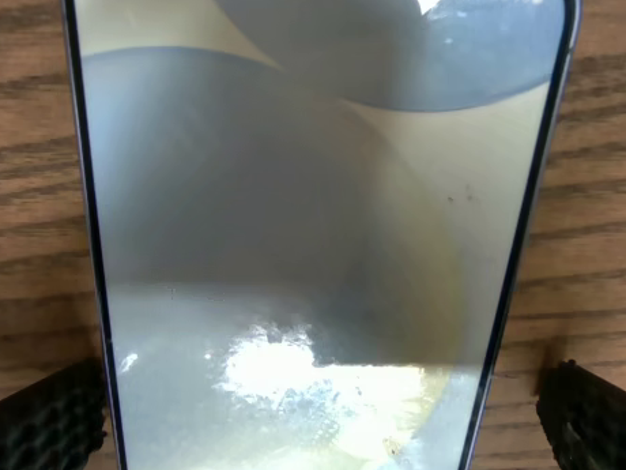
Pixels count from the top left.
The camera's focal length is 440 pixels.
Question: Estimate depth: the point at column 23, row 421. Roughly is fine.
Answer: That's 7 cm.

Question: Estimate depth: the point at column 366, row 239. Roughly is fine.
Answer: That's 8 cm.

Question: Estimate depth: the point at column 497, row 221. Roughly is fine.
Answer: That's 8 cm.

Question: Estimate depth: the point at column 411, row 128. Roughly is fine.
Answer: That's 7 cm.

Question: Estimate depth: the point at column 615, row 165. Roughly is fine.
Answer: That's 8 cm.

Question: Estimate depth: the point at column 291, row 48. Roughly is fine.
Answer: That's 7 cm.

